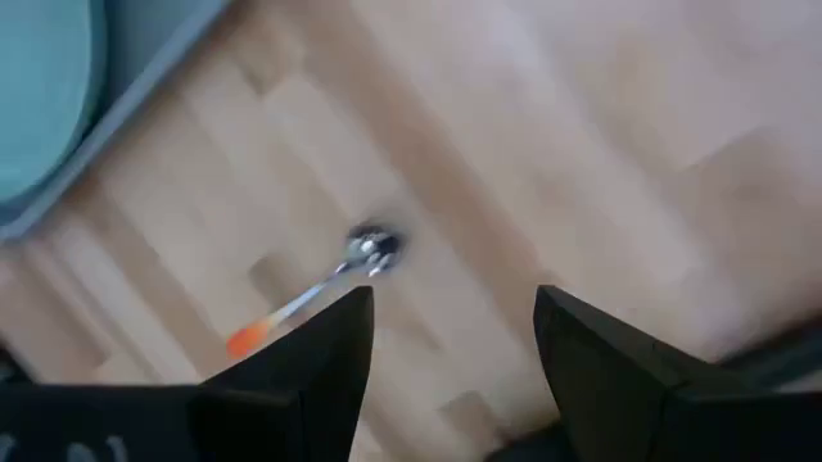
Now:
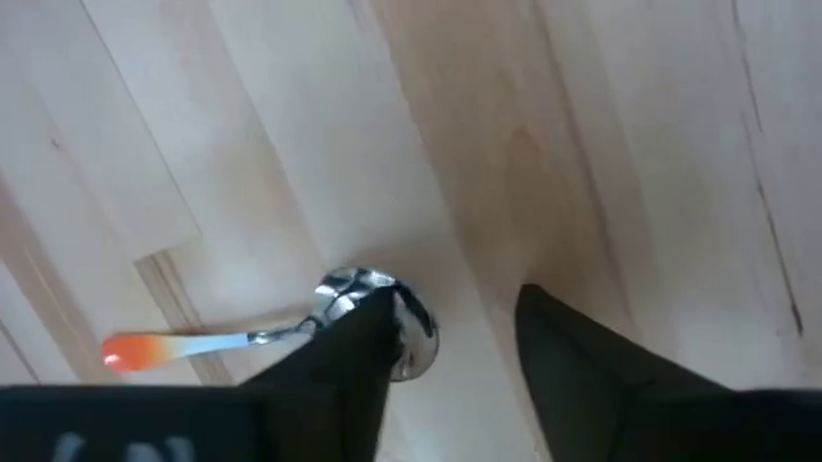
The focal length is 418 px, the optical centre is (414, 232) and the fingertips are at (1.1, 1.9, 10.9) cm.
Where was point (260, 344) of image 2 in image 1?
[321, 289]
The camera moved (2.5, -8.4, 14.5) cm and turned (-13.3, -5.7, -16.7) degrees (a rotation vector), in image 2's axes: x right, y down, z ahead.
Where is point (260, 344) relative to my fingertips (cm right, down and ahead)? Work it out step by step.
Same point in image 1: (321, 289)
Lens distortion: small
Without the rotation = (321, 289) rotated by (13.3, 5.7, 16.7) degrees = (365, 170)
Parallax in y = 170 - 344 = -174 px
Pixels from centre = 170 - 232 = -62 px
Depth = (focal length · move down - pixels from centre · move ahead) / parallax = (418 · (-8.4) - (-62) · 14.5) / (-174) = (-3511.2 - (-899)) / (-174) = -2612.2 / (-174) = 15.0 cm
Right of the camera = (x - centre x) · depth / focal length = (260 - 414) · 15.0 / 418 = -5.5 cm
Down from the camera = (y - centre y) · depth / focal length = (344 - 232) · 15.0 / 418 = 4.0 cm
From the fingertips = (right, down, depth) - fingertips = (-5.5, 4.0, 15.0) - (1.1, 1.9, 10.9) = (-6.6, 2.1, 4.1) cm
Would closing now pinch that exact spot? no
